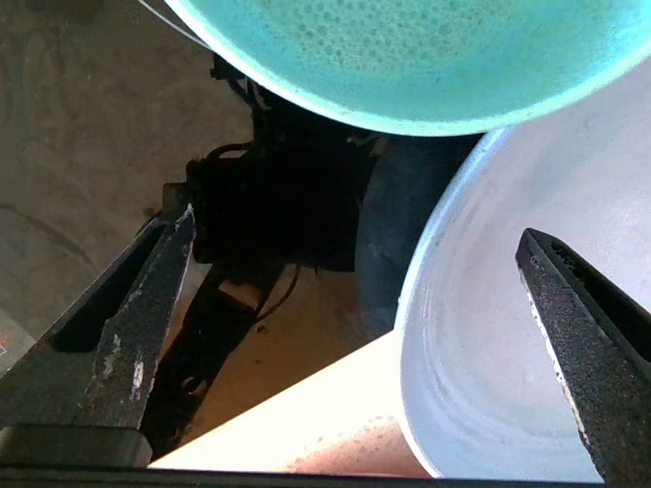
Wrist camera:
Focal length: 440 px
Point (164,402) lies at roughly 16.1 cm from the camera.
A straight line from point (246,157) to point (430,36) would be 6.1 cm long.
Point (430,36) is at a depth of 11.7 cm.
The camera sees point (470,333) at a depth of 15.9 cm.
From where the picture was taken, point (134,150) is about 12.5 cm away.
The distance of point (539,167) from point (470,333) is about 6.2 cm.
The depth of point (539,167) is 14.1 cm.
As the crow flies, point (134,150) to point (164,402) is 9.3 cm.
